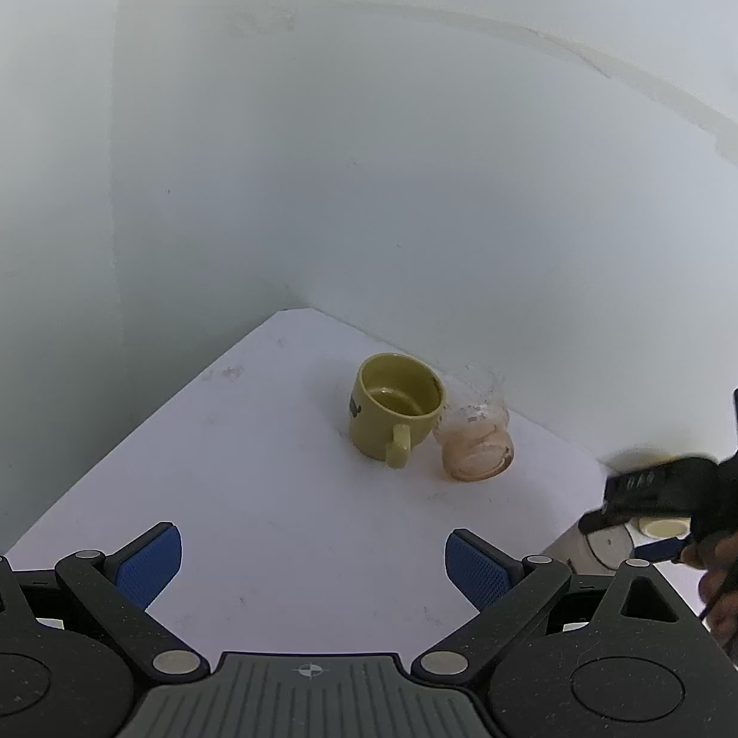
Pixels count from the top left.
- Suppose the picture is spun 180°: on which side of the grey cup does the upright olive-yellow mug land, right or left?
(A) right
(B) left
- (A)
- For a narrow frame that holds only half the photo, left or right, which half should go in so the grey cup is included?
(A) left
(B) right
- (B)
- After turning the picture upside down, would the grey cup end up nearer the bottom edge than the upright olive-yellow mug?
(A) no
(B) yes
- (A)
